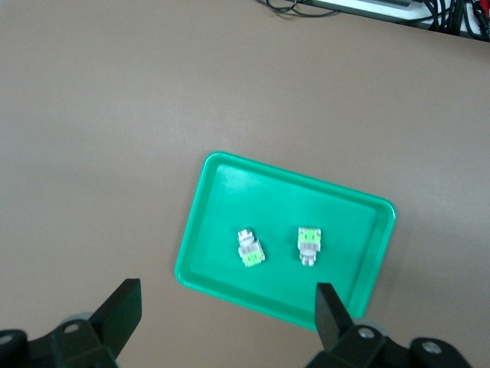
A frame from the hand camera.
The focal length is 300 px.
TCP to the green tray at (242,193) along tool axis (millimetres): 375
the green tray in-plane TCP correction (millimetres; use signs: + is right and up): (+0, +18)
